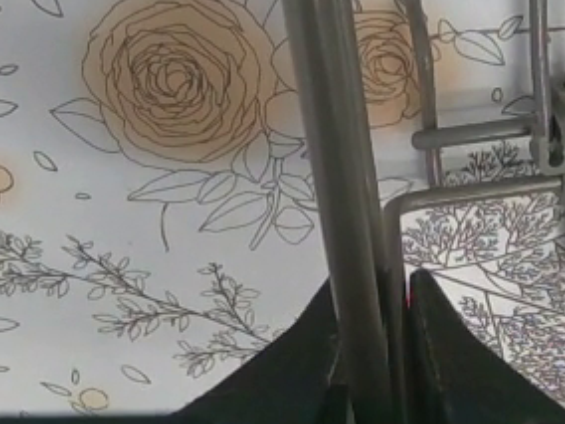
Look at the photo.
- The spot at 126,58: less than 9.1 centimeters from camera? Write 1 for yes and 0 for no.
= 0
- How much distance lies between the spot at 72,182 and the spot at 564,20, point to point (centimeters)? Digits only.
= 11.2
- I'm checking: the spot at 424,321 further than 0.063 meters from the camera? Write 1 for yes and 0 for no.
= 1
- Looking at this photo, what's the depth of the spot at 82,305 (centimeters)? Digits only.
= 19.8
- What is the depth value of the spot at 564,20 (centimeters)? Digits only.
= 15.5
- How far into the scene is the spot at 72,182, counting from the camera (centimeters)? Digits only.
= 18.1
